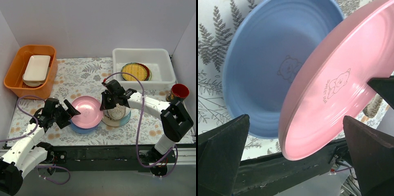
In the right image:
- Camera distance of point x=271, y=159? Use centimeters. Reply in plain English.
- Its depth is about 31.3 centimeters.
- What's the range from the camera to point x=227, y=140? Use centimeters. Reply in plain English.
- That's 10.4 centimeters.
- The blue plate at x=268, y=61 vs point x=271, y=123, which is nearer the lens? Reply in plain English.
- the blue plate at x=268, y=61
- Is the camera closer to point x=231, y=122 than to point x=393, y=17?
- Yes
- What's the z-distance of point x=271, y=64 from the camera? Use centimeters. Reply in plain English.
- That's 20.9 centimeters.
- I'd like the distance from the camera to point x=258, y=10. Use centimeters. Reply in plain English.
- The camera is 14.1 centimeters from point x=258, y=10.
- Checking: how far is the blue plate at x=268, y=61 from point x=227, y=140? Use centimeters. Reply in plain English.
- Straight line: 12.5 centimeters.
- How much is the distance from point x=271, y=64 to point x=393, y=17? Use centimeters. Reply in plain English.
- ~14.3 centimeters
